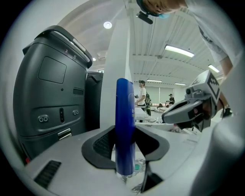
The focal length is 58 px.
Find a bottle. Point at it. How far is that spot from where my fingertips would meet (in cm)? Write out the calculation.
Where the fingertips would meet: pixel (127, 124), depth ≈ 11.0 cm
Bottle: pixel (125, 126), depth ≈ 8.7 cm
Ahead = object depth - fingertip depth = 8.7 - 11.0 = -2.3 cm
Right of the fingertips ≈ -0.5 cm
Down from the fingertips ≈ -0.7 cm
Total distance = √(ahead² + right² + down²) = √((-2.3)² + (-0.5)² + (-0.7)²) = 2.5 cm
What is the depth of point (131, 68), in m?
3.069
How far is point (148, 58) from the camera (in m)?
2.128
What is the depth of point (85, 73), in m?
0.468
